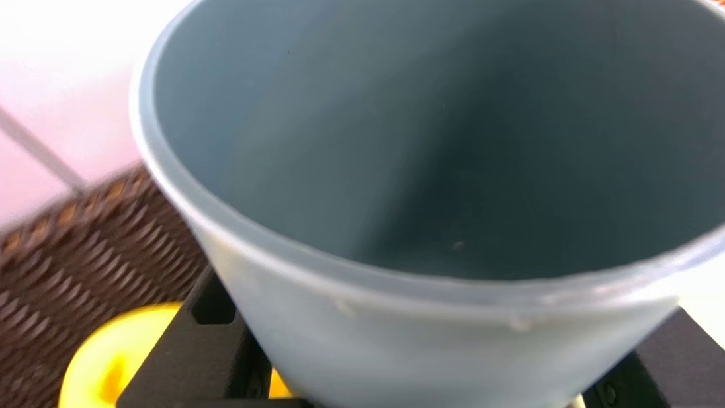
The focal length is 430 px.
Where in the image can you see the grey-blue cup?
(457,231)

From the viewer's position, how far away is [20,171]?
0.163 m

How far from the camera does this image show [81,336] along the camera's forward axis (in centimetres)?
21.3

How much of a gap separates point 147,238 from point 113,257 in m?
0.016

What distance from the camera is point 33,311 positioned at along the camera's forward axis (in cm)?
18.9

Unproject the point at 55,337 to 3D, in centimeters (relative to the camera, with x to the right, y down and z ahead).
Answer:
(-14.6, 6.4, 20.5)

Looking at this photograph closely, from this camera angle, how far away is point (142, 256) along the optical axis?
201mm

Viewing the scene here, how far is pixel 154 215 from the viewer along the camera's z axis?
18.8 centimetres

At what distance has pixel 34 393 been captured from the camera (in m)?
0.221

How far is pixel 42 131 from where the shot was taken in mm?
156

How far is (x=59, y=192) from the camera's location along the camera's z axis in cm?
17.7

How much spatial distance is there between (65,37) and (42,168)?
5.6 cm

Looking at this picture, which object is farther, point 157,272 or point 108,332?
point 157,272

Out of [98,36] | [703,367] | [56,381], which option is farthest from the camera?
[56,381]

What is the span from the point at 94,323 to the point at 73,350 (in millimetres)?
21

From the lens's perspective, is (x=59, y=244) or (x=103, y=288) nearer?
(x=59, y=244)

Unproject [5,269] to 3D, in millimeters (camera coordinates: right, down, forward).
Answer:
(-139, 26, 169)

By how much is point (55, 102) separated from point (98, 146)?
24 mm
